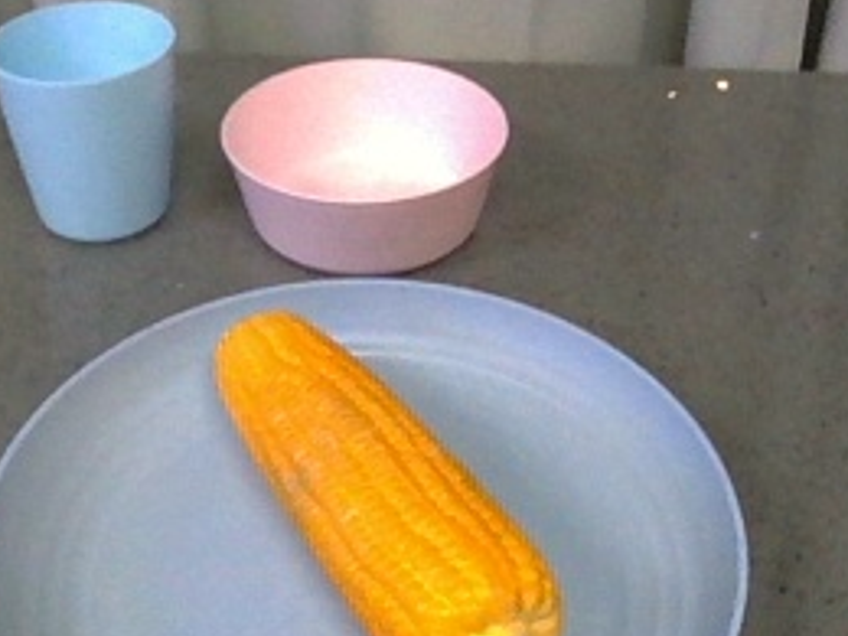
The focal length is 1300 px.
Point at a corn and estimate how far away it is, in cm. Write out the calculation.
Pixel: (389, 503)
Endpoints: (314, 556), (450, 454)
Size in the image = sqrt((450 - 314)**2 + (556 - 454)**2) = 170 px
Actual size ~ 4.8 cm
Distance from the camera = focal length * actual size / size in the image = 1300 * 4.8 / 170 = 36.7 cm
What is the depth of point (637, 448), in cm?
42.2
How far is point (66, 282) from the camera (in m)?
0.54
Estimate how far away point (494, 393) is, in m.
0.46
